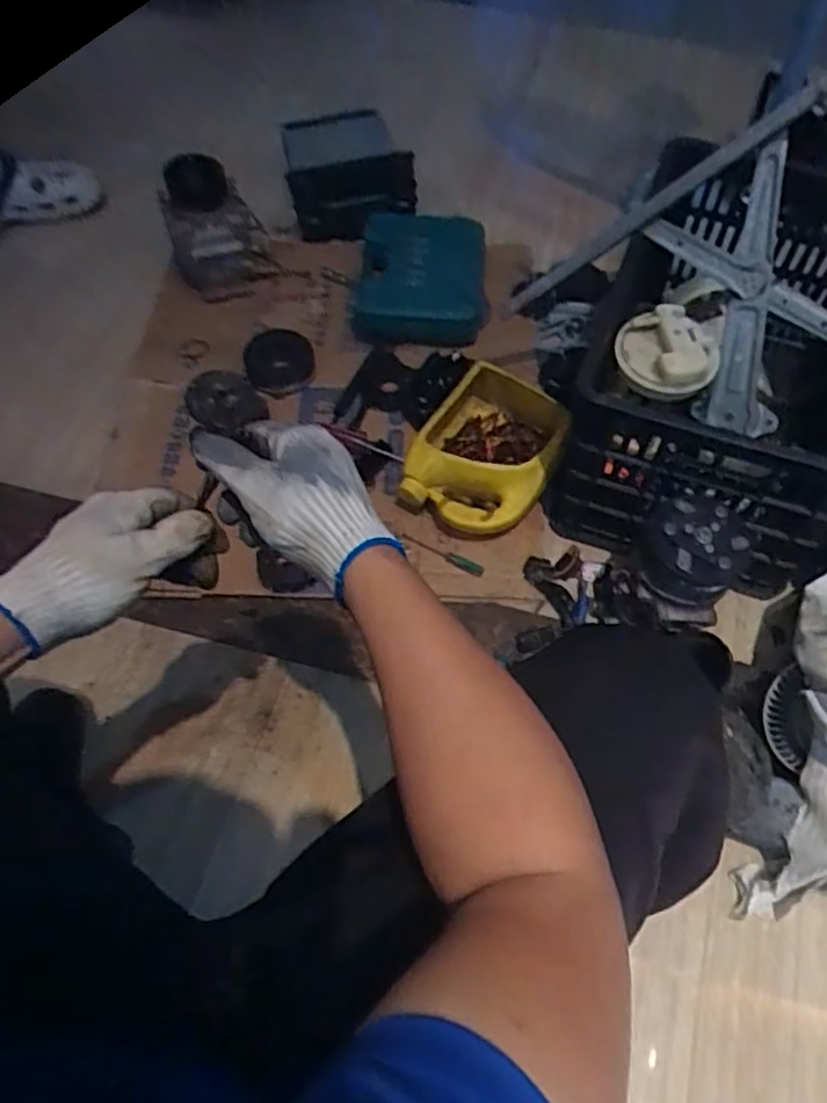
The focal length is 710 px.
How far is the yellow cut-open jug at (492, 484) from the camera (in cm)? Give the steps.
Edge pixels: (527, 384), (443, 526)
Physical size ≈ 21.9 cm
Apparent size = √((527 - 443)² + (526 - 384)²) = 165 px
Depth = focal length × physical size / apparent size = 710 × 21.9 / 165 = 94.2 cm
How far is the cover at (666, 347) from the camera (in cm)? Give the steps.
Edge pixels: (613, 352), (719, 352)
Physical size ≈ 12.1 cm
Apparent size = 719 - 613 = 106 px
Depth = focal length × physical size / apparent size = 710 × 12.1 / 106 = 81.0 cm
